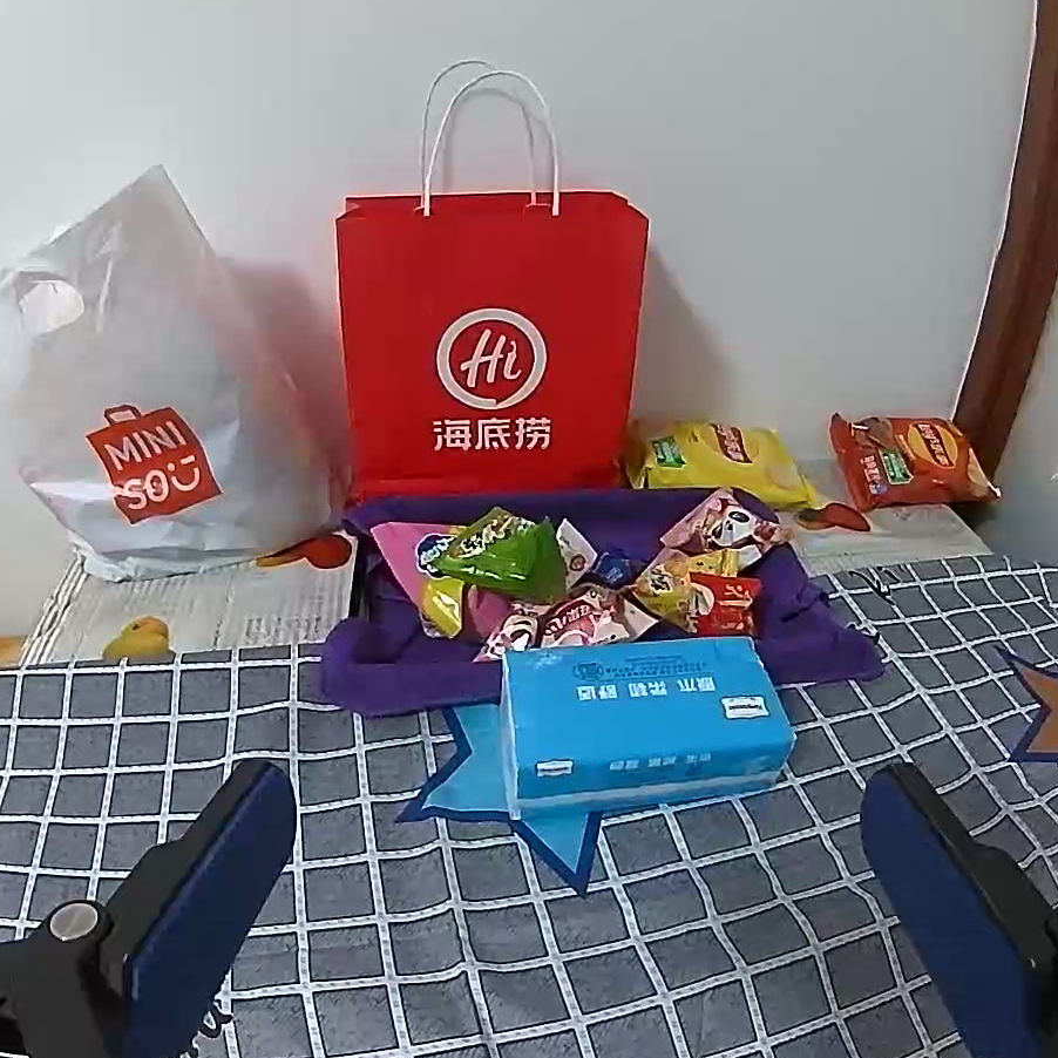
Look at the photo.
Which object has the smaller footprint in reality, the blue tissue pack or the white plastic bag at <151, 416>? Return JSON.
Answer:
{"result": "blue tissue pack"}
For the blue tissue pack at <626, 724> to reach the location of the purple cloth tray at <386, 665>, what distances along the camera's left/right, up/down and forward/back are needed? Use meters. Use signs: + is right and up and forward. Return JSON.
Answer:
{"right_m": -0.142, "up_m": 0.024, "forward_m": 0.049}
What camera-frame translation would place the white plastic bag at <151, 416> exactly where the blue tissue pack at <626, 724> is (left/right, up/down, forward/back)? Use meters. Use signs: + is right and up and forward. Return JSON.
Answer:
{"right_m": 0.334, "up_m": -0.192, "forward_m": -0.074}
